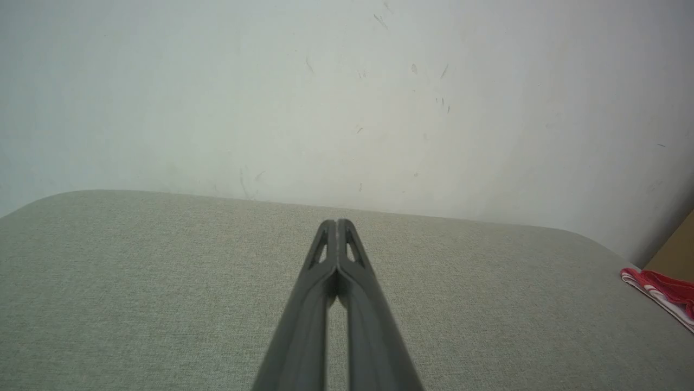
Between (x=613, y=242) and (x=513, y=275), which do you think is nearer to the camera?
(x=513, y=275)

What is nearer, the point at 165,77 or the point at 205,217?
the point at 205,217

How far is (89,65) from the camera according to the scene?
0.45 metres

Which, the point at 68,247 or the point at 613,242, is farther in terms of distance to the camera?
the point at 613,242

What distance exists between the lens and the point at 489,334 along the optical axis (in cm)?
25.2

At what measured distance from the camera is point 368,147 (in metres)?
0.58

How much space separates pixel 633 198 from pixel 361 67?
87.3 cm

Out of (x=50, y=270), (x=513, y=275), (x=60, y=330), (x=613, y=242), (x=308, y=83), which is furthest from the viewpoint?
(x=613, y=242)

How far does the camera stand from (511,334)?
256mm

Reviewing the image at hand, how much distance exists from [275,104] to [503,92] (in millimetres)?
470

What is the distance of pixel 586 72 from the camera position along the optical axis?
54.7 cm

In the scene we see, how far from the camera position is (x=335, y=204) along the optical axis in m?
0.63

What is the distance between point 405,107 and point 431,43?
0.405ft

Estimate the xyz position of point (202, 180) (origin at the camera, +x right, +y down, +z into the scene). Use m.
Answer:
(-0.305, -0.019, 0.575)

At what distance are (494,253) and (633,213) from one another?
29.28 inches

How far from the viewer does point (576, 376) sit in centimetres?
22.5

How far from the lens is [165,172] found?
0.56m

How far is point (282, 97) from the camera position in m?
0.51

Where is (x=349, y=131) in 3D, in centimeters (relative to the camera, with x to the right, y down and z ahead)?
(1.1, -11.8, 55.6)

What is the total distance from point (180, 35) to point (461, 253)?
57.3 cm

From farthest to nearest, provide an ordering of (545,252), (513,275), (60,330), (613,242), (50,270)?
(613,242) > (545,252) > (513,275) > (50,270) > (60,330)

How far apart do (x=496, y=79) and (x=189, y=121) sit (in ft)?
2.03

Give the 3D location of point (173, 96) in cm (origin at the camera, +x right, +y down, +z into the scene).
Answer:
(-31.8, -17.2, 49.1)
